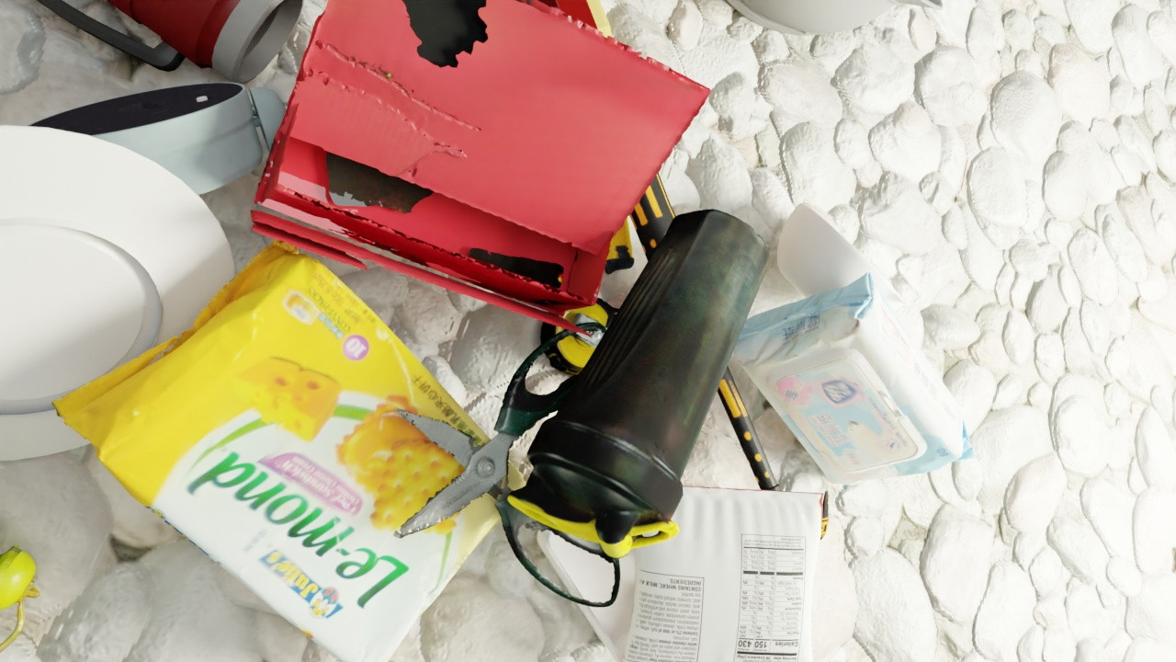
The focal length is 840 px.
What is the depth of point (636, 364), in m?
0.480
